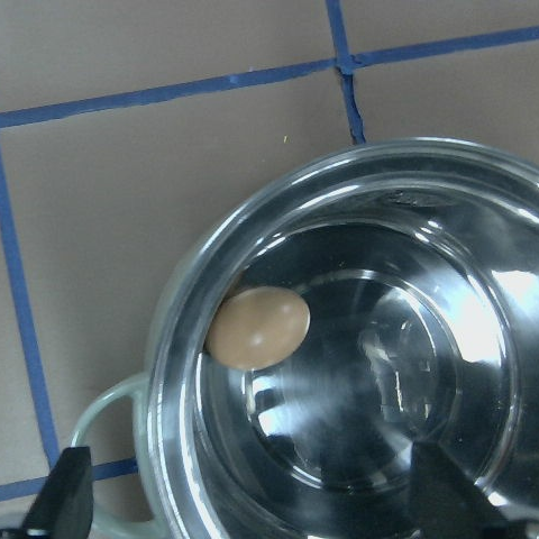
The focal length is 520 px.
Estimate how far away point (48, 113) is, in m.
0.344
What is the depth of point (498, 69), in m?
0.366
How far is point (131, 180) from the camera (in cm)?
34.6
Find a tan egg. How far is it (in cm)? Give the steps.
Position in the image: (259, 326)
Opposite edges: (257, 288), (257, 368)
Size in the image = 368 - 288 = 80 px
Physical size ≈ 4.4 cm
Depth = focal length · physical size / size in the image = 520 · 4.4 / 80 = 28.6 cm
